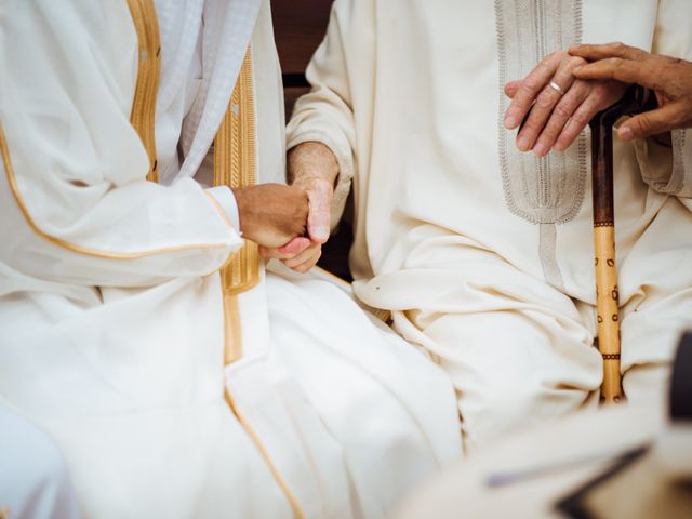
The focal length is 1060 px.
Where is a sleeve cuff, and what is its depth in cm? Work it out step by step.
Location: (226, 203)
Endpoints: (216, 186), (239, 231)
Apparent span = √((239 - 216)² + (231 - 186)²) = 51 px
True span ≈ 6.2 cm
Distance = focal length × true span / apparent span = 1060 × 6.2 / 51 = 128.9 cm
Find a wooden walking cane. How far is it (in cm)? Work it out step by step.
Location: (607, 233)
Endpoints: (604, 399), (633, 85)
Apparent span = √((633 - 604)² + (399 - 85)²) = 315 px
True span ≈ 40.1 cm
Distance = focal length × true span / apparent span = 1060 × 40.1 / 315 = 134.9 cm
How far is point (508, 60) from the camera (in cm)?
147.2
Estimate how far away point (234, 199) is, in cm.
129.3
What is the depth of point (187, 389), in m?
1.176
